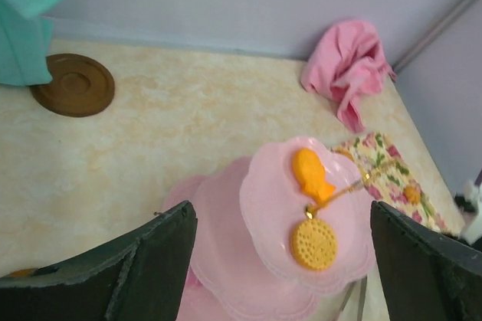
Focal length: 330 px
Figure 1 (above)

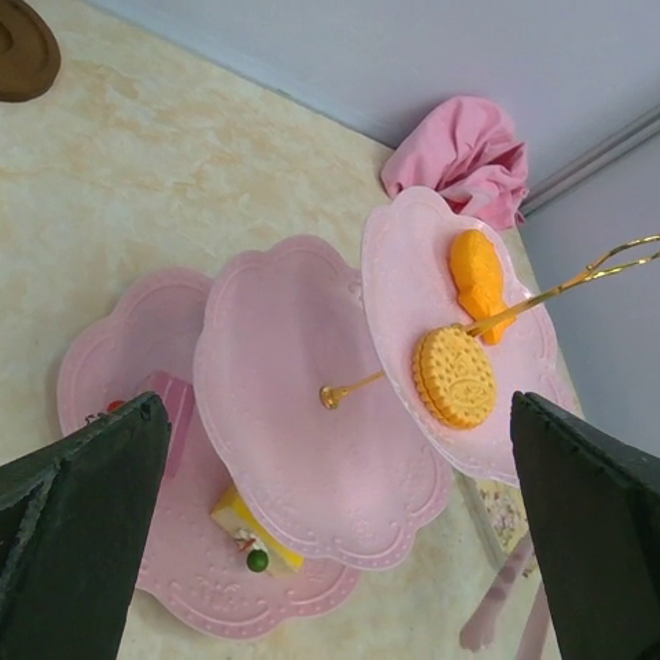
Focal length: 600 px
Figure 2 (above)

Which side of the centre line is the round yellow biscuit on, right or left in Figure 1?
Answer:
right
